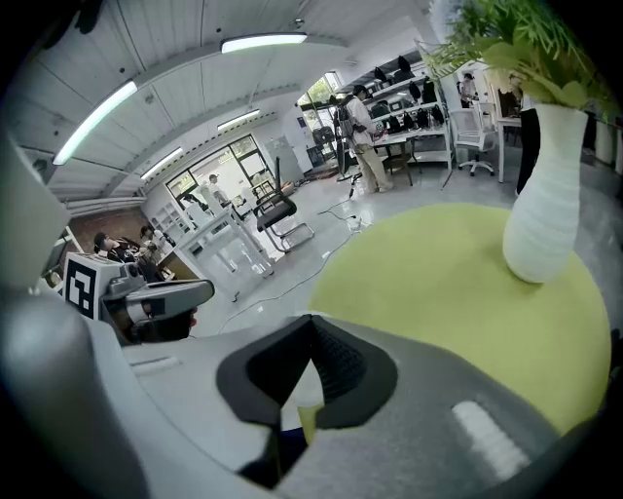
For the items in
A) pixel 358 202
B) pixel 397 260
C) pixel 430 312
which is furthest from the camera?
pixel 358 202

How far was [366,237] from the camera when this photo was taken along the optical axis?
0.295m

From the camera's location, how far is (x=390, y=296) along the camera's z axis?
0.179m

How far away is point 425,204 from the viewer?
4.225ft

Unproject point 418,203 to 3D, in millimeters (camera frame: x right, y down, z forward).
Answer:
(1152, -453, 1362)

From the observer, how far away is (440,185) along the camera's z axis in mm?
1408

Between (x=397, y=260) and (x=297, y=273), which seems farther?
(x=297, y=273)

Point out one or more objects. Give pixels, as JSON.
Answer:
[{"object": "vase", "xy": [545, 194]}]

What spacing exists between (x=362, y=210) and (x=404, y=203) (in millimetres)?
499

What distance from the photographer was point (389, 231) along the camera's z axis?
0.277 metres

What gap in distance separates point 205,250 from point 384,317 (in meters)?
1.614

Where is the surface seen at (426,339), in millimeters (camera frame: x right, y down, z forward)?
(125, 103, 119)

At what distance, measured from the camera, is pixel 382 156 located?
223.3 centimetres

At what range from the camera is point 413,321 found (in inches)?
5.58

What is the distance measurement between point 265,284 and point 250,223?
2.472 meters

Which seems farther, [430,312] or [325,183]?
[325,183]

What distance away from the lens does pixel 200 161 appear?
3.502 meters

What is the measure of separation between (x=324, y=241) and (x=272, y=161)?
12.435 ft
